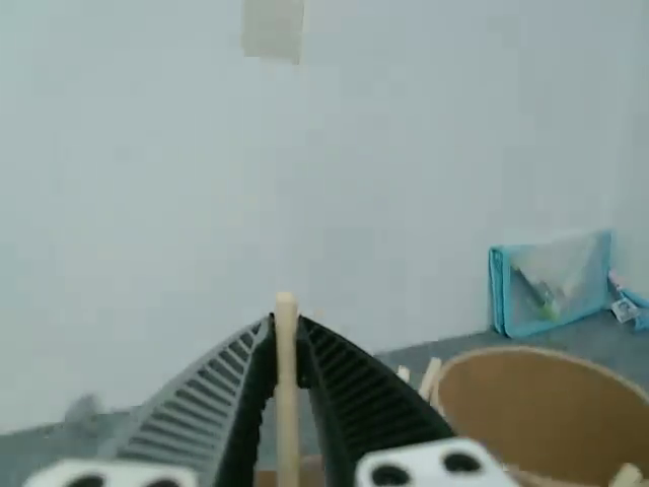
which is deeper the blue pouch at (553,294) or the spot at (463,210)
The blue pouch at (553,294)

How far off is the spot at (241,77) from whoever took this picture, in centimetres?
Around 44 cm

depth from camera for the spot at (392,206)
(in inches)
Around 22 in

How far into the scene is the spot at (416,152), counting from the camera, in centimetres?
Around 54 cm

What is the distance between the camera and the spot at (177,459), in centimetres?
Around 8 cm

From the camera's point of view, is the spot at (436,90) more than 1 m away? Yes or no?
No

